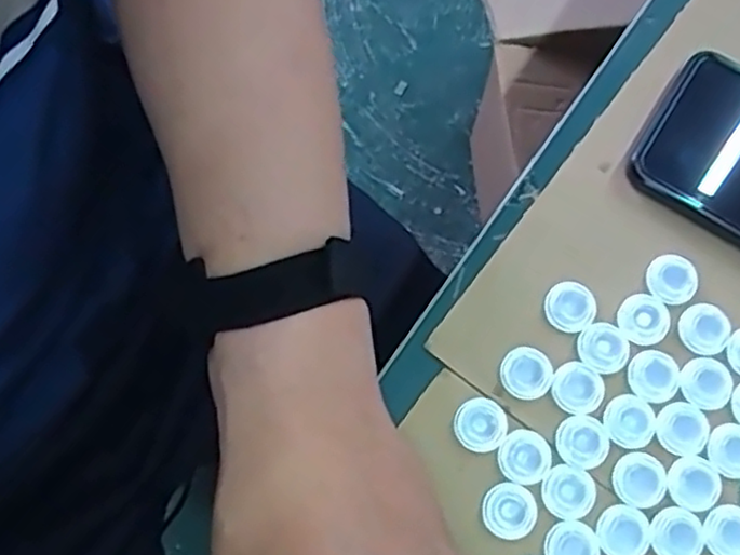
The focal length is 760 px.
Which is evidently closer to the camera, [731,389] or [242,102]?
[242,102]

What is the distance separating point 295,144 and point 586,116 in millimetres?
157

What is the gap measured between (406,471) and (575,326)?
104 mm

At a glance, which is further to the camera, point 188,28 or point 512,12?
point 512,12

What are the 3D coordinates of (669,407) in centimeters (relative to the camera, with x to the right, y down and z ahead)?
(13.1, 5.7, 33.2)

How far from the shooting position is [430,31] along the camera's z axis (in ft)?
3.923

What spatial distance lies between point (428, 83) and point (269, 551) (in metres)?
0.977

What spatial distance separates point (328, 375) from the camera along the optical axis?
297mm

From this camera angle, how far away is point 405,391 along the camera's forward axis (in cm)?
34.4

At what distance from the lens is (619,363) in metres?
0.337

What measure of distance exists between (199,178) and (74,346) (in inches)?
5.39

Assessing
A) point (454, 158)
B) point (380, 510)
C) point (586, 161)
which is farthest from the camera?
point (454, 158)

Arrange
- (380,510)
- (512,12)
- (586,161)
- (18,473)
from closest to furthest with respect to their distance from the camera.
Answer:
(380,510) → (586,161) → (18,473) → (512,12)

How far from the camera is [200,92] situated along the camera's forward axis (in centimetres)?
28.6

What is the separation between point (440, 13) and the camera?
3.939 feet

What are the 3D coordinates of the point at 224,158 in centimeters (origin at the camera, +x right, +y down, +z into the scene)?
(-5.4, -4.4, 28.3)

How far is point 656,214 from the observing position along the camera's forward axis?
0.357 meters

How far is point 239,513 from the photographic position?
279 millimetres

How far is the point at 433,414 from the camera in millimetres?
340

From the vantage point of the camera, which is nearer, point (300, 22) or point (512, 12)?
point (300, 22)

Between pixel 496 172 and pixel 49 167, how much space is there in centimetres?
87.8

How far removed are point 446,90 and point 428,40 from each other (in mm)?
101

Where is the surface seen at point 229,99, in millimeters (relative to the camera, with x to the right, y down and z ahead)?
(-52, -66, 284)
